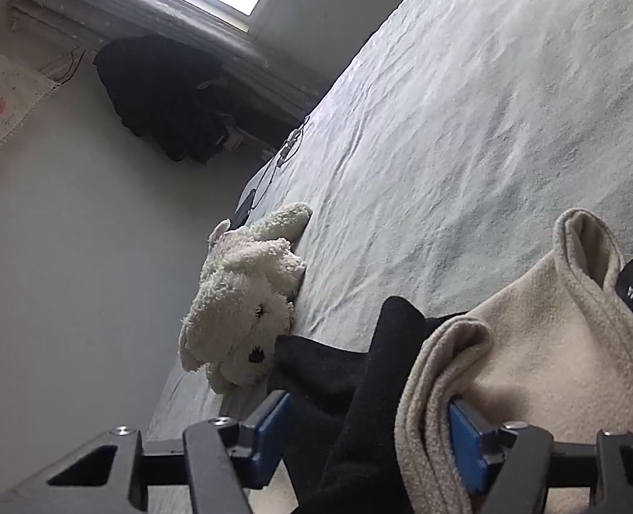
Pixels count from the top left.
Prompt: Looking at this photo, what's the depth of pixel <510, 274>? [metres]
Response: 0.211 metres

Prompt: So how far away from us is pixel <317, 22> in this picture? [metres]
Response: 2.197 metres

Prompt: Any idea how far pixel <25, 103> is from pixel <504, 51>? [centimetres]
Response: 251.7 centimetres

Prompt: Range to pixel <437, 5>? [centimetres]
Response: 68.9 centimetres

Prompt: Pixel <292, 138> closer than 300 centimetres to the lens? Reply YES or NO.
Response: YES

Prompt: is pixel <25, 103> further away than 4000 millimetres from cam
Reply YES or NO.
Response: NO

